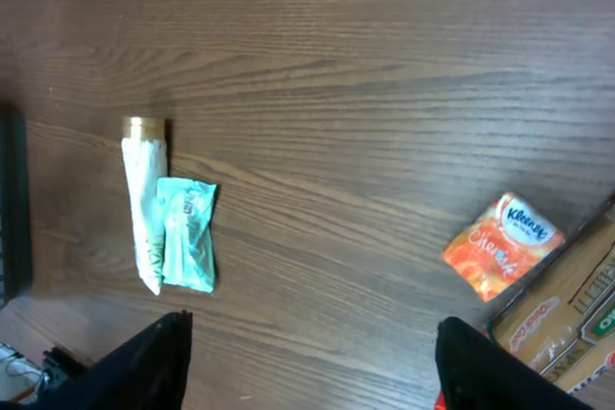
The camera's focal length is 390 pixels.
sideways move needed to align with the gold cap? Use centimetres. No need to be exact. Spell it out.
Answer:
twenty centimetres left
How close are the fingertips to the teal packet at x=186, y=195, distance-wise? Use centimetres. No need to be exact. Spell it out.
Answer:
thirty-eight centimetres
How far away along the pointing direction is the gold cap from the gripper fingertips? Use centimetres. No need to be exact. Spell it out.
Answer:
thirty-six centimetres
